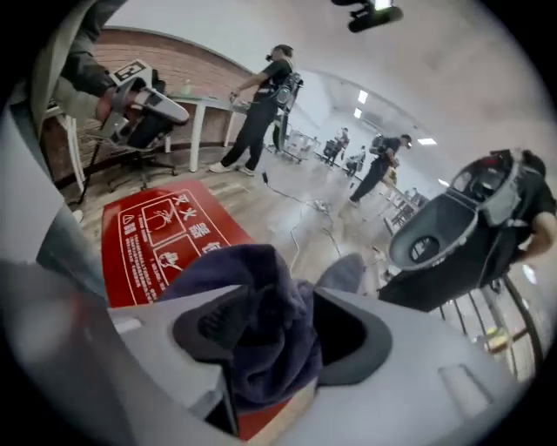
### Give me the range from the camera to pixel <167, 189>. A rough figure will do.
20 cm

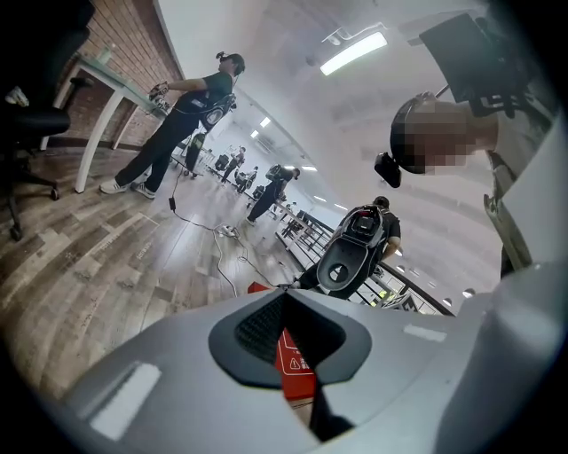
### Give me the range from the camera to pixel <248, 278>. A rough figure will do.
118 cm

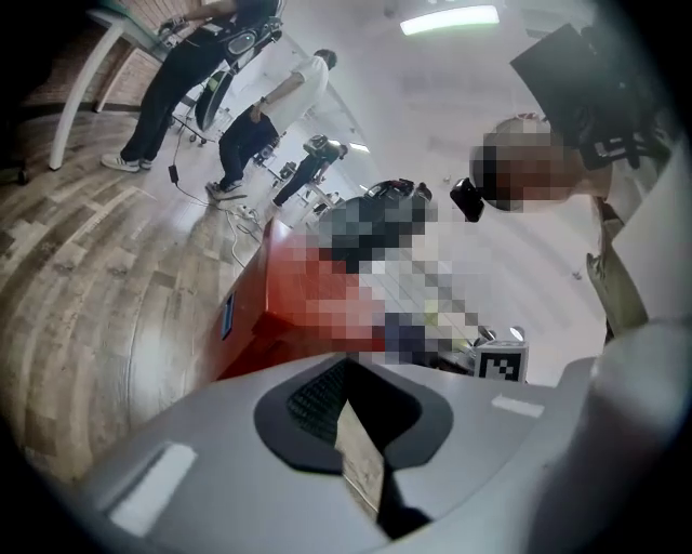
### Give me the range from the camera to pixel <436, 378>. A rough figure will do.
7 cm

